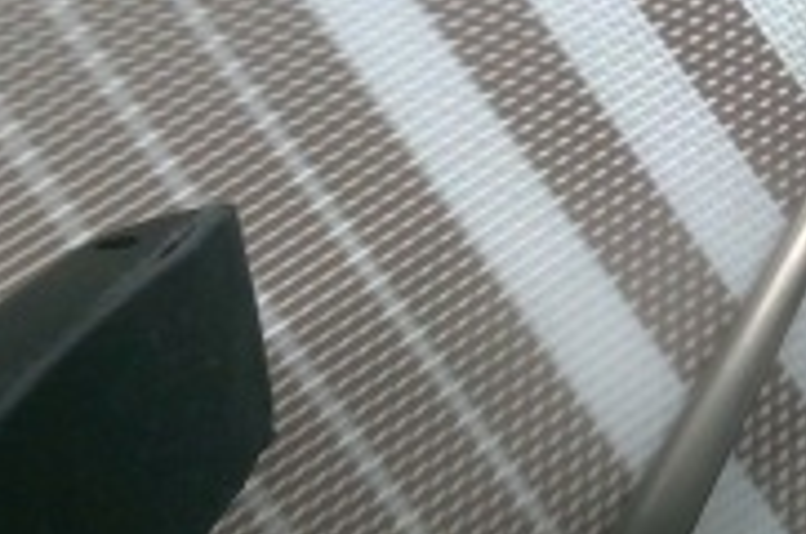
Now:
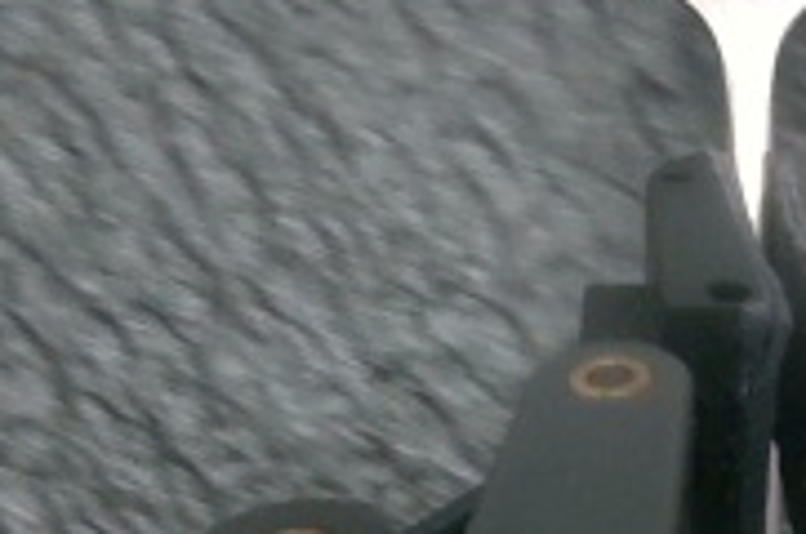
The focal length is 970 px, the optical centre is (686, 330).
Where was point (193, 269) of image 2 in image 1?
out of view
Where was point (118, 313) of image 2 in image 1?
out of view
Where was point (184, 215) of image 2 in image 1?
out of view
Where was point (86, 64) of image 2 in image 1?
out of view
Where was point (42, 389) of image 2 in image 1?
out of view
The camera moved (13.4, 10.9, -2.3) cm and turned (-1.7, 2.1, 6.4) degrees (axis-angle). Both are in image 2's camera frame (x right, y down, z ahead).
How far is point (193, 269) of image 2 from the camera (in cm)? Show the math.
Same point in image 1: out of view, so can't triangulate
Depth ≈ 13.1 cm
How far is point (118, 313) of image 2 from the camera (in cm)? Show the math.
Same point in image 1: out of view, so can't triangulate
Depth ≈ 13.0 cm
